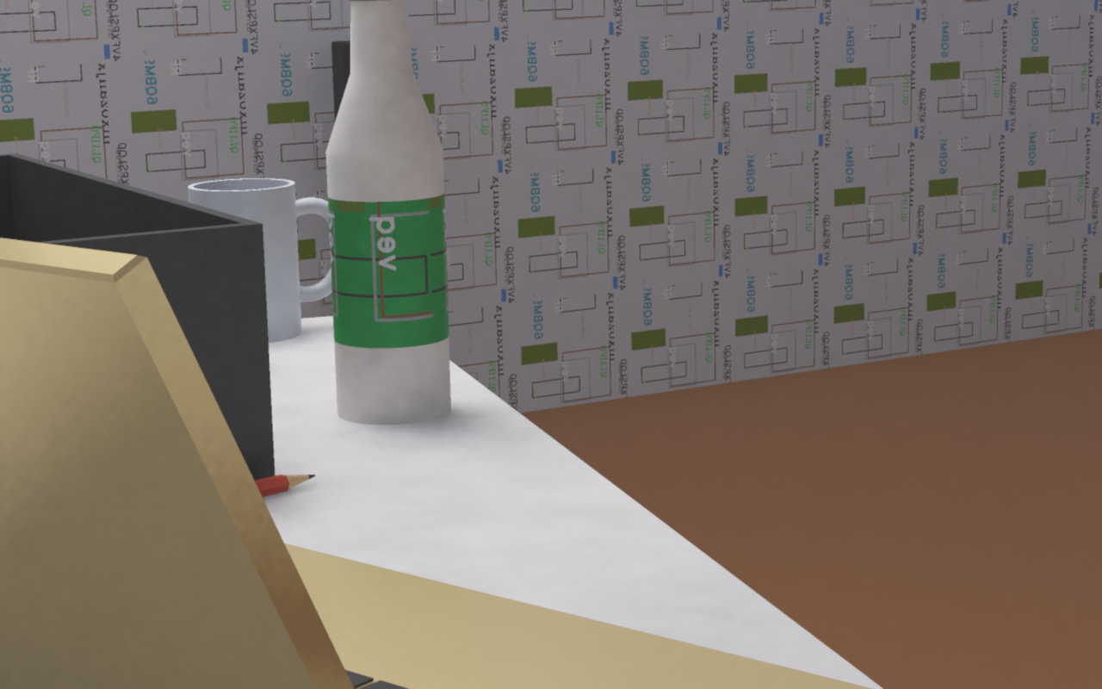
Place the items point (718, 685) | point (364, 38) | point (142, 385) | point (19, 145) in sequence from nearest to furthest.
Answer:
point (142, 385)
point (718, 685)
point (364, 38)
point (19, 145)

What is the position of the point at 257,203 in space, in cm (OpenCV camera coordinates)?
(-17.9, -8.6, 125.4)

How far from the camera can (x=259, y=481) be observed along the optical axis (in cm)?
91.4

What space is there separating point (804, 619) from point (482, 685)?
2795mm

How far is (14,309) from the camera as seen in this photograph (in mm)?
378

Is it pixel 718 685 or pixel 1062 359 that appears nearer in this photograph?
pixel 718 685

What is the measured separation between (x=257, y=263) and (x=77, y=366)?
0.548m

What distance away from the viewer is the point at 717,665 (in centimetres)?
66.0

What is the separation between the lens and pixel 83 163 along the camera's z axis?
14.101ft

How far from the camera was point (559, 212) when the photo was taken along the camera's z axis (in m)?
4.869

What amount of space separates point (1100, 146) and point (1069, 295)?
1.376ft

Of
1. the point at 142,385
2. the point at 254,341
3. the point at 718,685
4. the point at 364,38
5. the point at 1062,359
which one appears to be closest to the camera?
the point at 142,385

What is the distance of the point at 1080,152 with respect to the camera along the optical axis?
563.0 centimetres

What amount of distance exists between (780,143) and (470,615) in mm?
4510

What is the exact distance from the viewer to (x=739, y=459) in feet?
14.518

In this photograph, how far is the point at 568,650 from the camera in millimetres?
677

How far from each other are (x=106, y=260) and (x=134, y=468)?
1.93 inches

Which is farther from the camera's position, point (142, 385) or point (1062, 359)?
point (1062, 359)

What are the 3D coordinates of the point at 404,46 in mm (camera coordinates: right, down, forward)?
(-74, -150, 1033)

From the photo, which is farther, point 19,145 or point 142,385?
point 19,145

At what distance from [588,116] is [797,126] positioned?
1.998 feet

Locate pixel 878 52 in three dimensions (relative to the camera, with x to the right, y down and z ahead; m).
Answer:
(0.839, -0.746, 5.245)

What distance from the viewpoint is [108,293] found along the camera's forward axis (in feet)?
1.160
